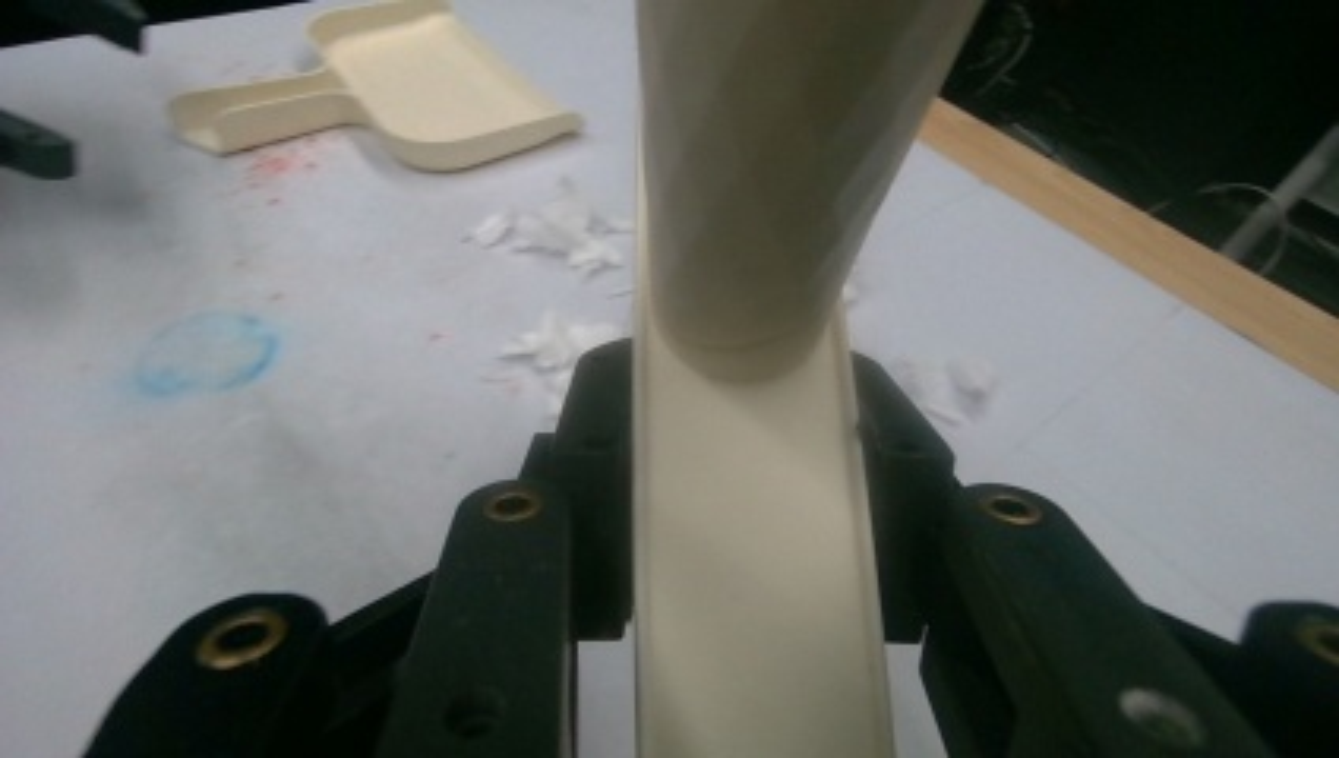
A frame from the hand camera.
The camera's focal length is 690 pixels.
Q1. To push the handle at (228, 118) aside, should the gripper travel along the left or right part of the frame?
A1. left

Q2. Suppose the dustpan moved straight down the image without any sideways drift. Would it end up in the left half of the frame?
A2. yes

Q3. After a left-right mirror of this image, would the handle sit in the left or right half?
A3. right

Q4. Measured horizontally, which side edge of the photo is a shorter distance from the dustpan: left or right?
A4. left

